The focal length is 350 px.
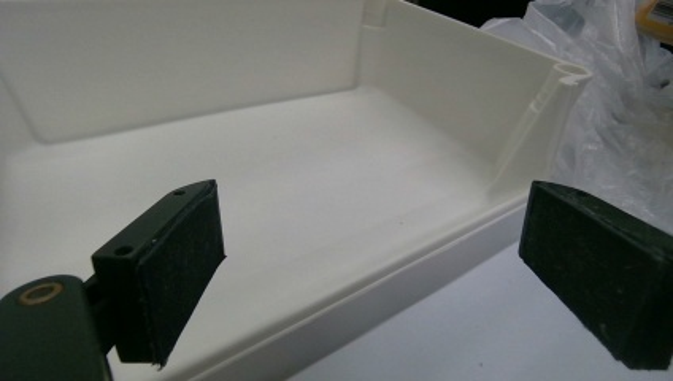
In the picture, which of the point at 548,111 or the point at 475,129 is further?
the point at 475,129

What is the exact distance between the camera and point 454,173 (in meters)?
0.237

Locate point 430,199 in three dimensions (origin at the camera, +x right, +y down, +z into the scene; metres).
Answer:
(0.059, 0.005, 0.216)

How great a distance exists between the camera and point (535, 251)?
0.301 ft

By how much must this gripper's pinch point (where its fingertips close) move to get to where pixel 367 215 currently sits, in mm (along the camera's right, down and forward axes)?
(8, 7, 87)

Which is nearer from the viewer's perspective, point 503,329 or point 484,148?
point 503,329

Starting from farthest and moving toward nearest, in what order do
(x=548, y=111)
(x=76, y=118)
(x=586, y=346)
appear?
(x=76, y=118) → (x=548, y=111) → (x=586, y=346)

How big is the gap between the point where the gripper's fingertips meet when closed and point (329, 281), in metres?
0.064

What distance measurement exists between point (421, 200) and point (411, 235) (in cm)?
3.1

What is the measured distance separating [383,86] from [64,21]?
233 mm

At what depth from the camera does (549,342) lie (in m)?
0.150

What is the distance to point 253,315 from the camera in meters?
0.150

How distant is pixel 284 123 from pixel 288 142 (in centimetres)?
2.7

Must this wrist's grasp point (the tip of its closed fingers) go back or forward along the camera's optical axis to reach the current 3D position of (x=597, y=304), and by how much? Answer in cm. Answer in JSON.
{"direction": "back", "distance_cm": 4.0}

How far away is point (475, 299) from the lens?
16.4 cm

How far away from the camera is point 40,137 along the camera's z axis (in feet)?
0.710

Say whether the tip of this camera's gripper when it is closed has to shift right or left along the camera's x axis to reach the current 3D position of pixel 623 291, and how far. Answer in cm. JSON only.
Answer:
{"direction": "right", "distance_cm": 4.8}

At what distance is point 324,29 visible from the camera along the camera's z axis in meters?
0.282

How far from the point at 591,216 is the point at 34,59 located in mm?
273

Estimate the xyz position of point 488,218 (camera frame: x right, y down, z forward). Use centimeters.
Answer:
(7.2, 1.3, 16.4)

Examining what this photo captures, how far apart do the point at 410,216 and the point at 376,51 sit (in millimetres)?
177

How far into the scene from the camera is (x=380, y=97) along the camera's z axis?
1.040 feet

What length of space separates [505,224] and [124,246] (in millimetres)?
168

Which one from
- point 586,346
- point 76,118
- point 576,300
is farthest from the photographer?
point 76,118

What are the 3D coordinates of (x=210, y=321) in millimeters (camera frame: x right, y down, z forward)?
(-54, 56, 147)

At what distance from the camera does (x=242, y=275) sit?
6.49 inches

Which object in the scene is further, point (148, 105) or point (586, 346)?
point (148, 105)
